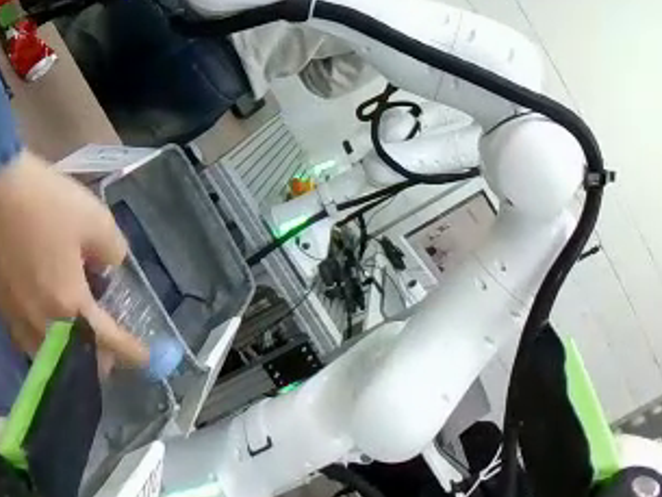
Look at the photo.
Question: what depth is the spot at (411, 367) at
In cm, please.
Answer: approx. 80.8 cm

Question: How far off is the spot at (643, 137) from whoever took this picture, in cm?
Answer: approx. 365.1 cm

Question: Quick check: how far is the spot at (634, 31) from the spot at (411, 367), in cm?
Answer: approx. 326.5 cm

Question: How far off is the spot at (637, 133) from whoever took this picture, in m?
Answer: approx. 3.647 m

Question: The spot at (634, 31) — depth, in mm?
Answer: approx. 3519 mm

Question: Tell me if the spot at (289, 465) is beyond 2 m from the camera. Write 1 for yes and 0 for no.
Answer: 0

